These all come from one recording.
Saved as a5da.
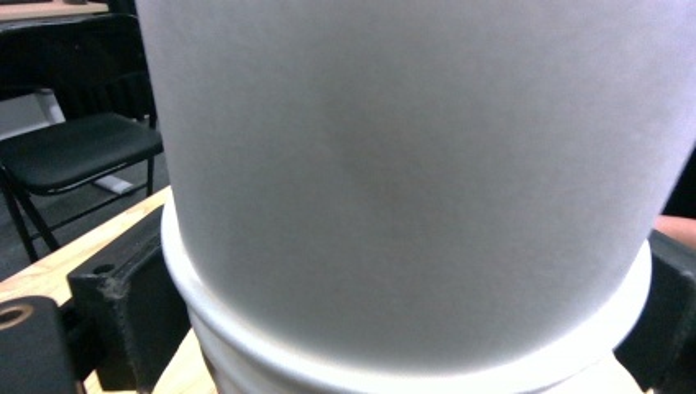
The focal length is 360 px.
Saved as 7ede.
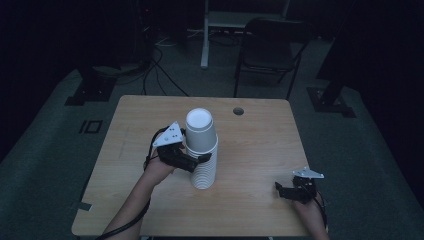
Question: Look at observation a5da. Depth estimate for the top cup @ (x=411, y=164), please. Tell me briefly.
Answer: 3.7 cm or so.

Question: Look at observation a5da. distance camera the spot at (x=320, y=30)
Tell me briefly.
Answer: That's 3.3 cm.

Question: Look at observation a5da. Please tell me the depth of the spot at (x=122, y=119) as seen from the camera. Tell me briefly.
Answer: Roughly 124.8 cm.

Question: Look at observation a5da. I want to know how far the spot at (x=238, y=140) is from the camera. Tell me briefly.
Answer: The depth is 4.2 cm.

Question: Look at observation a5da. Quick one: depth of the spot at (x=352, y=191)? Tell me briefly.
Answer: The camera is 4.0 cm from the spot at (x=352, y=191).

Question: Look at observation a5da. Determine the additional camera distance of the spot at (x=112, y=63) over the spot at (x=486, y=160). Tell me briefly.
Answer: Around 96.7 cm deeper.

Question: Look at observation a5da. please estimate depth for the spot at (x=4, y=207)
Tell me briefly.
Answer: It's roughly 153.9 cm from the lens.

